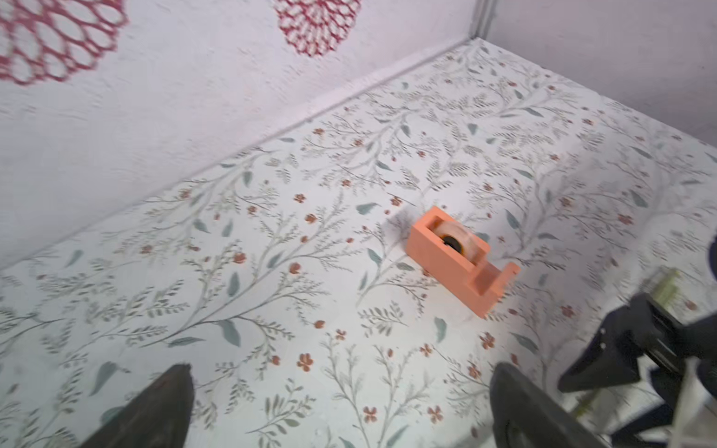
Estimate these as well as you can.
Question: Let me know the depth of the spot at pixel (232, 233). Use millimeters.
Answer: About 416 mm.

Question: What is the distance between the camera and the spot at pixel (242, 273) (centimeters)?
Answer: About 38.6 cm.

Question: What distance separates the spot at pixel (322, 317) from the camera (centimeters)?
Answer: About 35.9 cm.

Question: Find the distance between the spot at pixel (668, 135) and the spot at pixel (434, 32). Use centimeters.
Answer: About 46.7 cm.

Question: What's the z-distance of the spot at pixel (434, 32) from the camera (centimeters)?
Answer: About 68.6 cm.

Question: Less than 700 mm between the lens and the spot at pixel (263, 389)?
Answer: Yes.

